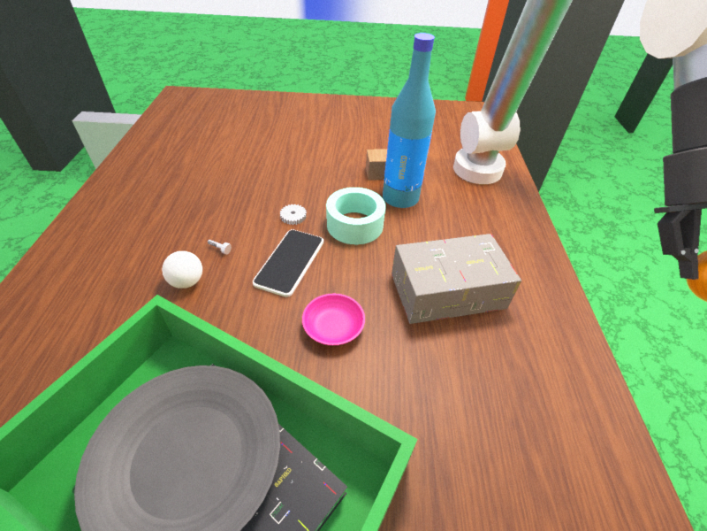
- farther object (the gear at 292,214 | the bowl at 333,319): the gear
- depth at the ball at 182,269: 61.3 cm
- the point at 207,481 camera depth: 43.0 cm
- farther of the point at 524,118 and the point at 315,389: the point at 524,118
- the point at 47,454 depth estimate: 47.0 cm
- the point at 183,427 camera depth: 46.9 cm
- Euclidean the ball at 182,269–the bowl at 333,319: 24.0 cm
